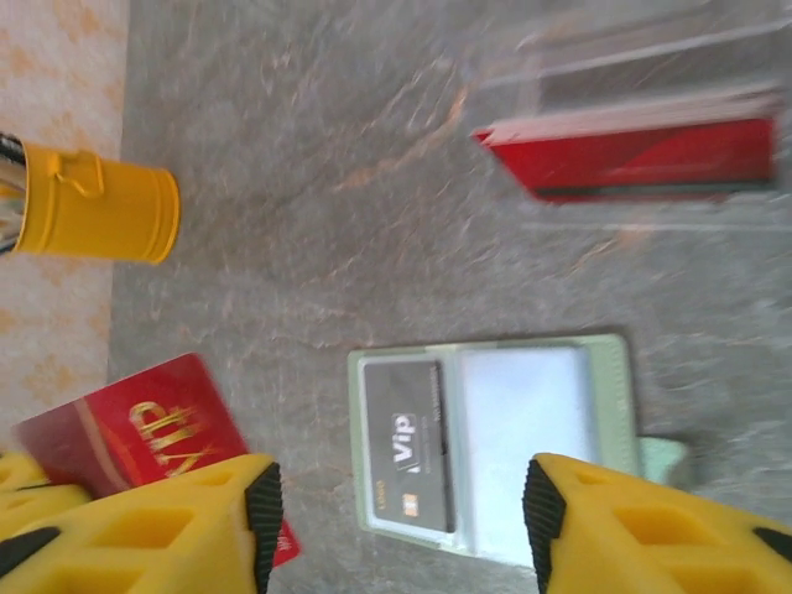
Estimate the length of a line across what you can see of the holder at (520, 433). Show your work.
True size ≈ 9.8 cm
Edges: (508, 342), (523, 563)
Size in the image = √((523 - 508)² + (563 - 342)²) = 222 px
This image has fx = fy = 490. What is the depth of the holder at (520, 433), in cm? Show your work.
Distance = focal length · true size / size in the image = 490 · 9.8 / 222 = 21.6 cm
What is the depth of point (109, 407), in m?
0.146
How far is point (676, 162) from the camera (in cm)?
16.1
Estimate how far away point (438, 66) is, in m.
0.261
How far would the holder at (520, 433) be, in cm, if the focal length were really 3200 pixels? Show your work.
Distance = focal length · true size / size in the image = 3200 · 9.8 / 222 = 141.3 cm
